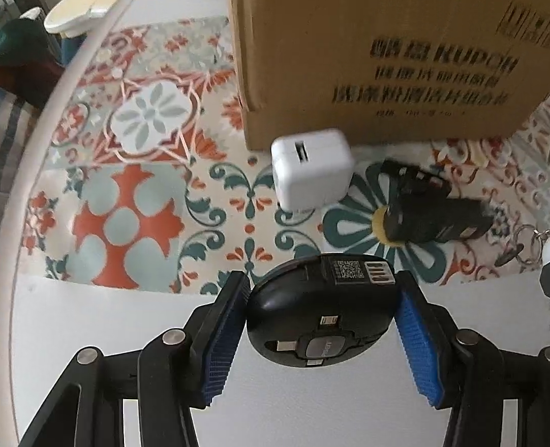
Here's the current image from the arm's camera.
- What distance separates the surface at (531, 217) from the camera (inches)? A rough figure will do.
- Approximately 8 in.
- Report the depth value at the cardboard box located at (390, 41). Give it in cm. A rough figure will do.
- It's roughly 13 cm from the lens.
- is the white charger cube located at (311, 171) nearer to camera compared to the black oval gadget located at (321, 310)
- no
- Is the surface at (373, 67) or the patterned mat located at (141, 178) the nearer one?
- The surface at (373, 67), it seems.
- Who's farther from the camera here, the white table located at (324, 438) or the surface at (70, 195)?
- The surface at (70, 195) is farther.
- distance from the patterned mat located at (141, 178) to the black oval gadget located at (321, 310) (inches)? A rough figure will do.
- Approximately 7 in.
